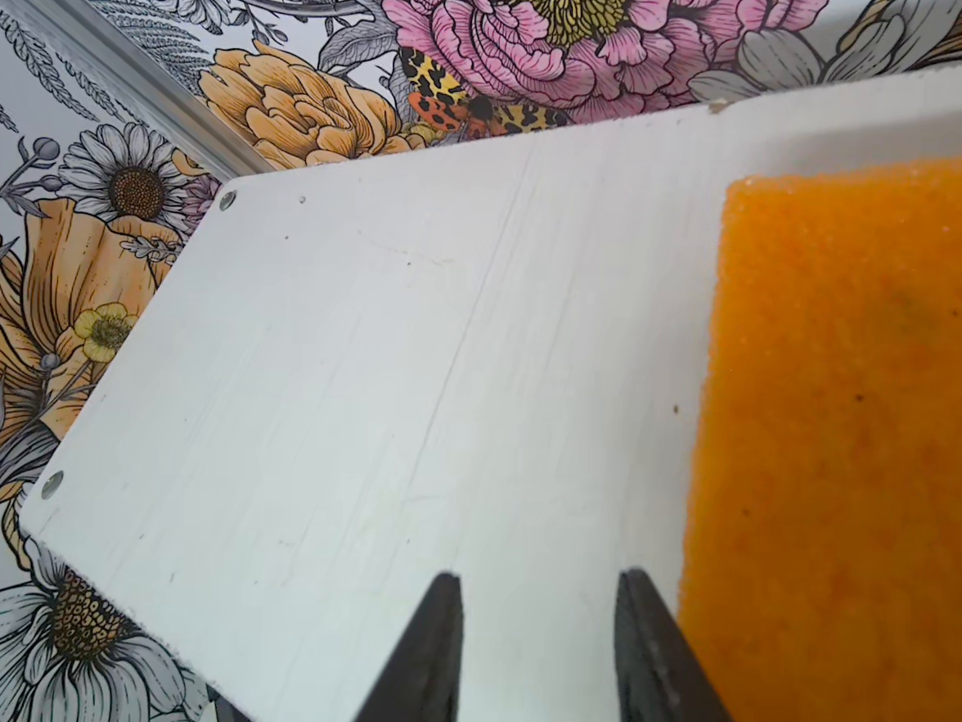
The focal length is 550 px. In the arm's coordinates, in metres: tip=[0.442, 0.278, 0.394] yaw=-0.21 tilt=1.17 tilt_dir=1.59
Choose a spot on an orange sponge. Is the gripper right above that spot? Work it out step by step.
Orange sponge: at (914, 403)
Spot straight below the gripper: (608, 627)
Offset right in the image ≈ 0.068 m
Offset up in the image ≈ 0.024 m
Image right, in the arm's axes = (cos(yaw), sin(yaw)) = (cos(-0.21), sin(-0.21)) = (0.978, -0.208)
Image up, in the arm's axes = (-sin(yaw), cos(yaw)) = (0.208, 0.978)
Move = offset right · image right + offset up · image up = 0.068 · (0.978, -0.208) + 0.024 · (0.208, 0.978) = (0.071, 0.009) m
New position = tip + move = (0.442, 0.278) + (0.071, 0.009) = (0.513, 0.287) m
Length of the move = √(0.071² + 0.009²) = 0.072 m
Lined up (within 0.02 m)? 0.072 ≥ 0.02, so no
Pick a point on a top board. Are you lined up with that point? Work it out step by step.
Top board: at (403, 363)
Spot straight below the gripper: (608, 627)
Offset right in the image ≈ -0.069 m
Offset up in the image ≈ 0.079 m
Image right, in the arm's axes = (cos(yaw), sin(yaw)) = (cos(-0.21), sin(-0.21)) = (0.978, -0.208)
Image up, in the arm's axes = (-sin(yaw), cos(yaw)) = (0.208, 0.978)
Move = offset right · image right + offset up · image up = -0.069 · (0.978, -0.208) + 0.079 · (0.208, 0.978) = (-0.051, 0.092) m
New position = tip + move = (0.442, 0.278) + (-0.051, 0.092) = (0.391, 0.370) m
Length of the move = √((-0.051)² + 0.092²) = 0.105 m
Lined up (within 0.02 m)? 0.105 ≥ 0.02, so no
